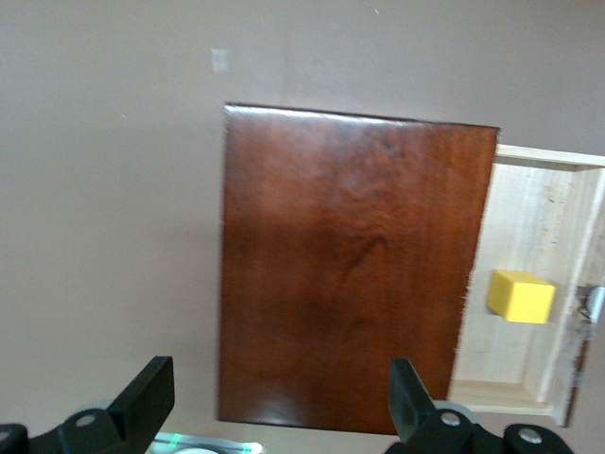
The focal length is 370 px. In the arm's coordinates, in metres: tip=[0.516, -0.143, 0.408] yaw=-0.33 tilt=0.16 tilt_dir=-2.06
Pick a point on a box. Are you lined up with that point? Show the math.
Box: pixel (350, 266)
Where the gripper would land: (300, 242)
Offset right in the image ≈ 0.050 m
Offset up in the image ≈ -0.025 m
Image right, in the arm's axes = (cos(yaw), sin(yaw)) = (cos(-0.33), sin(-0.33)) = (0.946, -0.324)
Image up, in the arm's axes = (-sin(yaw), cos(yaw)) = (0.324, 0.946)
Move = offset right × image right + offset up × image up = 0.050 × (0.946, -0.324) + (-0.025) × (0.324, 0.946) = (0.039, -0.040) m
Target = tip + move = (0.516, -0.143) + (0.039, -0.040) = (0.555, -0.183) m
Length of the move = √(0.039² + (-0.040)²) = 0.056 m
Lined up (within 0.02 m)? 0.056 ≥ 0.02, so no
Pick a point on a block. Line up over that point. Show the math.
Block: pixel (520, 296)
Where the gripper would land: (300, 242)
Offset right in the image ≈ 0.250 m
Offset up in the image ≈ -0.079 m
Image right, in the arm's axes = (cos(yaw), sin(yaw)) = (cos(-0.33), sin(-0.33)) = (0.946, -0.324)
Image up, in the arm's axes = (-sin(yaw), cos(yaw)) = (0.324, 0.946)
Move = offset right × image right + offset up × image up = 0.250 × (0.946, -0.324) + (-0.079) × (0.324, 0.946) = (0.211, -0.156) m
Target = tip + move = (0.516, -0.143) + (0.211, -0.156) = (0.727, -0.299) m
Length of the move = √(0.211² + (-0.156)²) = 0.262 m
Lined up before moving (within 0.02 m)? 0.262 ≥ 0.02, so no
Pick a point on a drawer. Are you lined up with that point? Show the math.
Drawer: pixel (529, 199)
Where the gripper would land: (300, 242)
Offset right in the image ≈ 0.278 m
Offset up in the image ≈ 0.024 m
Image right, in the arm's axes = (cos(yaw), sin(yaw)) = (cos(-0.33), sin(-0.33)) = (0.946, -0.324)
Image up, in the arm's axes = (-sin(yaw), cos(yaw)) = (0.324, 0.946)
Move = offset right × image right + offset up × image up = 0.278 × (0.946, -0.324) + 0.024 × (0.324, 0.946) = (0.271, -0.067) m
Target = tip + move = (0.516, -0.143) + (0.271, -0.067) = (0.787, -0.210) m
Length of the move = √(0.271² + (-0.067)²) = 0.279 m
Lined up (within 0.02 m)? 0.279 ≥ 0.02, so no
